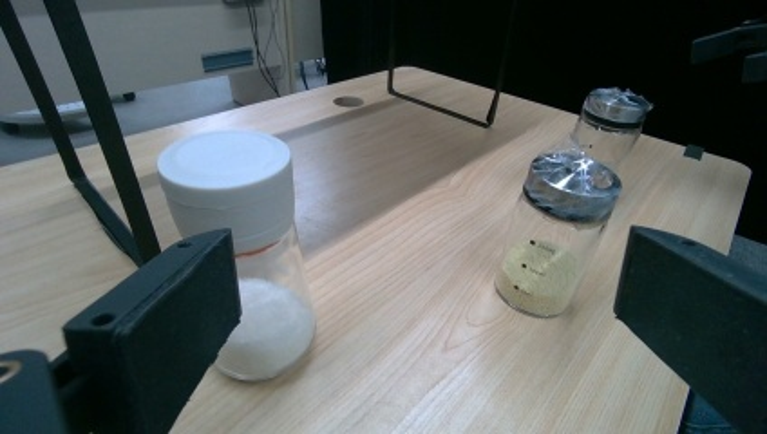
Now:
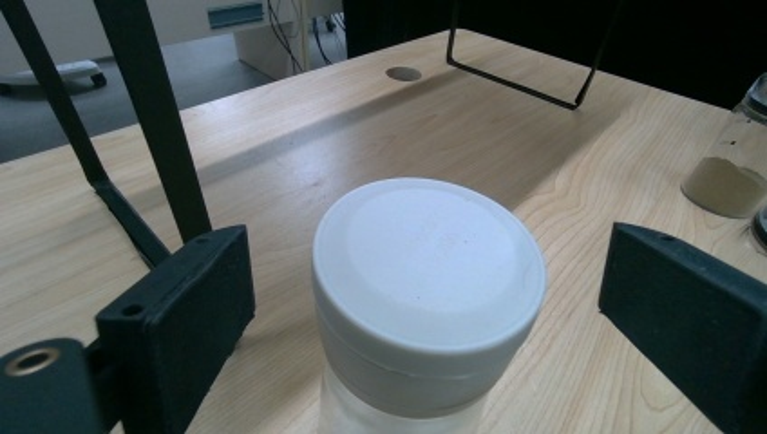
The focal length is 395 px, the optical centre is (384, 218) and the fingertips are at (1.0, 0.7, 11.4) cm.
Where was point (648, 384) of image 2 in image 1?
[474, 310]
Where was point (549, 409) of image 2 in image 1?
[390, 325]
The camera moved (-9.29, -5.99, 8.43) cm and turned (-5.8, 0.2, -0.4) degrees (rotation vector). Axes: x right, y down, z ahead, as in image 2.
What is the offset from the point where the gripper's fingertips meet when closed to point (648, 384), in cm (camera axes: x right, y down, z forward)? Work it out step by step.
Match in image 1: (474, 310)
Lens distortion: small
With the camera's turn undone = (474, 310) rotated by (5.8, -0.2, 0.4) degrees = (470, 269)
Parallax in x = 470 − 648 = -178 px
Pixels from centre = 470 − 384 = 86 px
Depth = (focal length × move right − pixels from centre × move ahead) ÷ parallax = (395 × (-9.29) − 86 × 8.43) ÷ (-178) = (-3669.55 − 724.98) ÷ (-178) = -4394.53 ÷ (-178) = 24.7 cm
Right of the camera ≈ 16.7 cm
Down from the camera ≈ 10.5 cm
From the fingertips = (right, down, depth) − fingertips = (16.7, 10.5, 24.7) − (1.0, 0.7, 11.4) = (15.7, 9.8, 13.3) cm
If I closed now, would that point be between the fingertips? no
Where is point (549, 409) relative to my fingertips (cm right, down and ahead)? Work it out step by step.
Match in image 1: (390, 325)
Lens distortion: small
With the camera's turn undone = (390, 325) rotated by (5.8, -0.2, 0.4) degrees = (388, 283)
Parallax in x = 388 − 549 = -161 px
Pixels from centre = 388 − 384 = 4 px
Depth = (focal length × move right − pixels from centre × move ahead) ÷ parallax = (395 × (-9.29) − 4 × 8.43) ÷ (-161) = (-3669.55 − 33.72) ÷ (-161) = -3703.27 ÷ (-161) = 23.0 cm
Right of the camera ≈ 9.7 cm
Down from the camera ≈ 11.3 cm
From the fingertips = (right, down, depth) − fingertips = (9.7, 11.3, 23.0) − (1.0, 0.7, 11.4) = (8.7, 10.6, 11.6) cm
If I closed now, would that point be between the fingertips? no
